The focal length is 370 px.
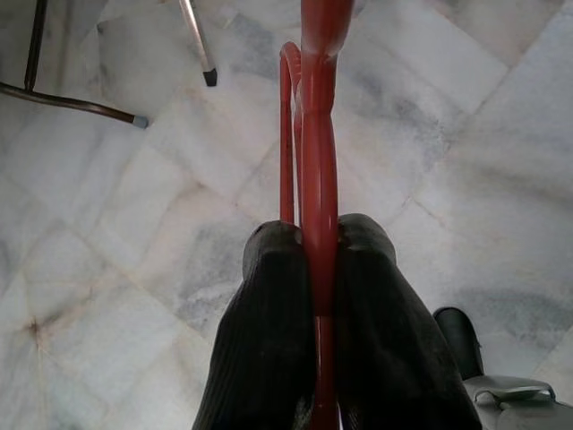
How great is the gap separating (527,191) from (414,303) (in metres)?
0.668

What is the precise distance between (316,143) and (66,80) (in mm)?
1024

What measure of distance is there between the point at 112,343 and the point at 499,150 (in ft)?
2.719

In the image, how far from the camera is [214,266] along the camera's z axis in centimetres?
70.6

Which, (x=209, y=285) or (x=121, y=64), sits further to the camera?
(x=121, y=64)

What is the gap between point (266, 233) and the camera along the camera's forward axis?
0.279 ft

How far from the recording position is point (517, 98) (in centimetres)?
63.9

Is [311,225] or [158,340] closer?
[311,225]

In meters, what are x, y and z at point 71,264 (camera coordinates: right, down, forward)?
(-0.493, 0.117, 0.794)

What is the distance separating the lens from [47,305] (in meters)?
0.790

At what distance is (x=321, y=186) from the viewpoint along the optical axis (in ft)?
0.263

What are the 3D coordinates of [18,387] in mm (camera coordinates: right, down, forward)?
(-599, 382, 780)

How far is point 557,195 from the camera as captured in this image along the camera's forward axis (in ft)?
1.984

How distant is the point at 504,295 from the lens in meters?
0.596

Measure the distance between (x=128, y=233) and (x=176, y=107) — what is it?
0.289 metres

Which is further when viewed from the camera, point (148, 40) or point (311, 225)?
point (148, 40)

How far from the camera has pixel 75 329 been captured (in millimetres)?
763
